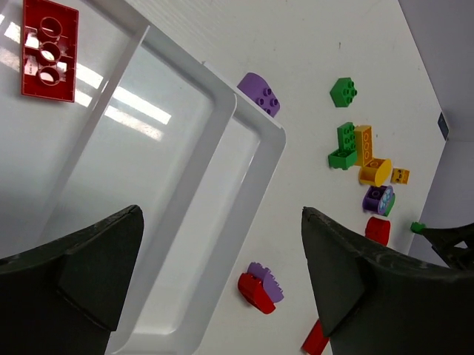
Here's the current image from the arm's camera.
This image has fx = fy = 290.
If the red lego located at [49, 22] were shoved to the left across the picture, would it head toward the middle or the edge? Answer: the edge
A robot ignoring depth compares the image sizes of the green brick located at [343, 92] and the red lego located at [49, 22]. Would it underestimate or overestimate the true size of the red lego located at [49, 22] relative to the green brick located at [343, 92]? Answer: overestimate
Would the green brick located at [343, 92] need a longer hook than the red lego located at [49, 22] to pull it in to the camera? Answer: yes
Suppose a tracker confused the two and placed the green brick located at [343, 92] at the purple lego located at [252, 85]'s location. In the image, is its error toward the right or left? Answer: left
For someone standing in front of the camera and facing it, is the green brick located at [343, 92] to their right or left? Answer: left
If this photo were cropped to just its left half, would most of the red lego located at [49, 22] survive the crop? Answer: yes
